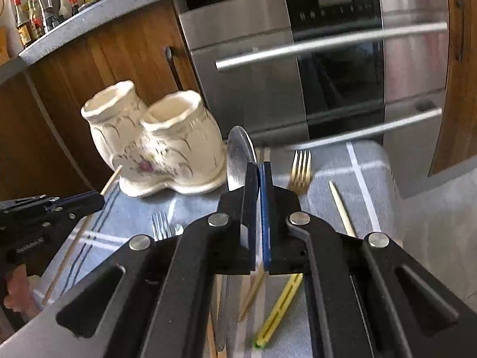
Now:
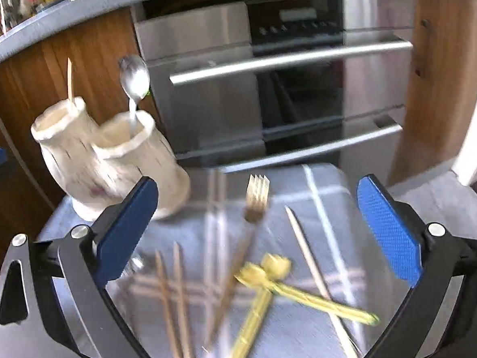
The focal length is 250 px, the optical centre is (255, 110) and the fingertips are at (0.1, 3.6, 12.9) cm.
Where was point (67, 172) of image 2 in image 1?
[116, 149]
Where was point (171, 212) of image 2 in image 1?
[215, 186]
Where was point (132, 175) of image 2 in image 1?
[180, 148]
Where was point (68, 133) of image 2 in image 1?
[117, 112]
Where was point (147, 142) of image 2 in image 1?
[194, 116]
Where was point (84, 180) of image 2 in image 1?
[131, 155]
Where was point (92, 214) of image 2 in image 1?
[138, 192]
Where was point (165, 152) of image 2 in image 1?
[211, 126]
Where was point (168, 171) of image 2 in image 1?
[214, 145]
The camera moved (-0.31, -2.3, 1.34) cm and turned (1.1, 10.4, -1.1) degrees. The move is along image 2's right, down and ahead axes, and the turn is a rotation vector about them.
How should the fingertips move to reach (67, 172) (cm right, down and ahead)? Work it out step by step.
Same point in image 1: (116, 149)
Lens distortion: too large to triangulate
Estimated depth: about 21.6 cm
Right of the camera: about -21.1 cm
Down from the camera: about 7.0 cm
Offset = (right, down, depth) - fingertips = (-21.1, 7.0, 21.6) - (0.1, 3.6, 12.9) = (-21.2, 3.4, 8.7) cm
Between the fingers? no
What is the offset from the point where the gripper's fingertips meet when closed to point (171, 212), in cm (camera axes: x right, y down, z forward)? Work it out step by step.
Same point in image 1: (215, 186)
Lens distortion: too large to triangulate
Estimated depth: about 26.5 cm
Right of the camera: about -9.9 cm
Down from the camera: about 12.0 cm
Offset = (right, down, depth) - fingertips = (-9.9, 12.0, 26.5) - (0.1, 3.6, 12.9) = (-10.0, 8.4, 13.6) cm
Between the fingers? no
